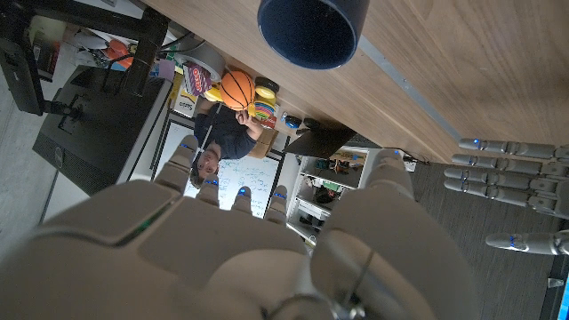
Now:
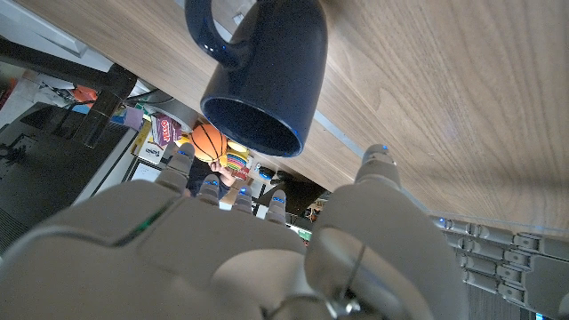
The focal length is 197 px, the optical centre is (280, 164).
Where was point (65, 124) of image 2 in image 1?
[108, 82]
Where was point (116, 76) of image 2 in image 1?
[149, 23]
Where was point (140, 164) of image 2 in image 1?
[172, 124]
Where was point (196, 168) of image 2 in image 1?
[223, 124]
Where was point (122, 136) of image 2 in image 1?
[160, 88]
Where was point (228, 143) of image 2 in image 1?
[256, 90]
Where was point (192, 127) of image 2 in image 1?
[221, 75]
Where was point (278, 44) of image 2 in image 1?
out of view
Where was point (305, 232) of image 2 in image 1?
[331, 183]
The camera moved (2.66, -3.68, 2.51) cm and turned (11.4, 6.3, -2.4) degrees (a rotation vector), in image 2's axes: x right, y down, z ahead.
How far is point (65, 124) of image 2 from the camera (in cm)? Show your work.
In image 1: (108, 82)
Lens distortion: small, but non-square pixels can throw off triangulation
Estimated depth: about 62.4 cm
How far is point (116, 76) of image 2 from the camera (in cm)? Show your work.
In image 1: (149, 23)
Lens distortion: small, but non-square pixels can throw off triangulation
Estimated depth: about 40.1 cm
